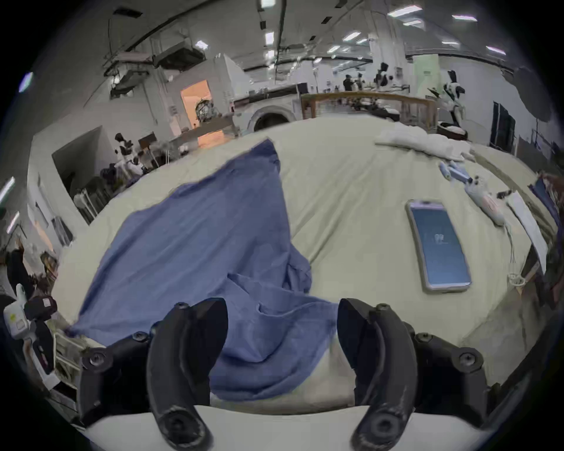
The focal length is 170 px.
Report the point-to-point distance between pixel (350, 132) and pixel (144, 174). Report lengths in centimetres. A rough figure will do. Number only.
422
If I'm looking through this camera, how far away is pixel (144, 174) in centimetres? A rough figure will do. Number only.
288
Of pixel (318, 193) and pixel (350, 132), which has the smaller depth?
pixel (318, 193)
Find the distance between pixel (243, 204) and the camera. Report lengths in centimetres. A rough figure will do. Number only.
31
How far does the camera sit from pixel (384, 282) in centimetres? A rough figure will do. Number only.
16
Let me know the depth of pixel (271, 194). Report lengths in centimetres. A rough figure will do. Number only.
30
Pixel (335, 285) — depth in centimetres? A rough figure will do. Number only.
18
